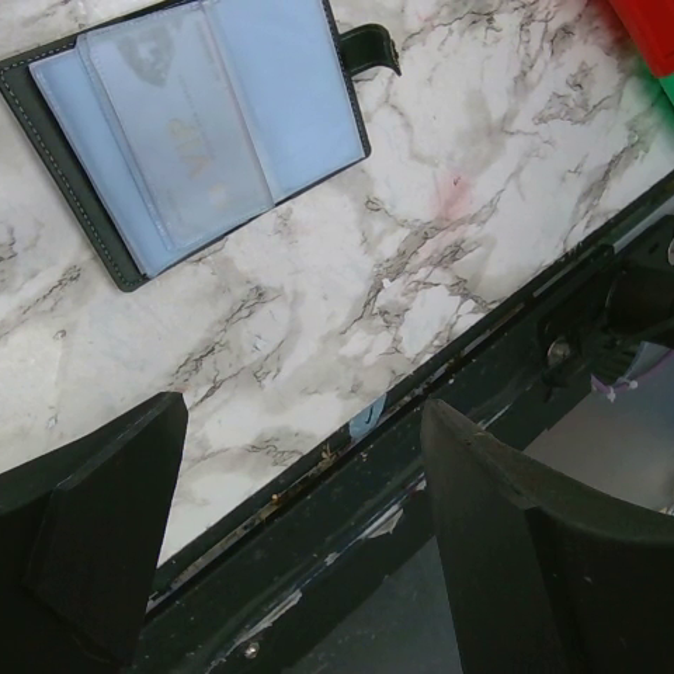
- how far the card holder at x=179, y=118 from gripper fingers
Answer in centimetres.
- 16.4 centimetres
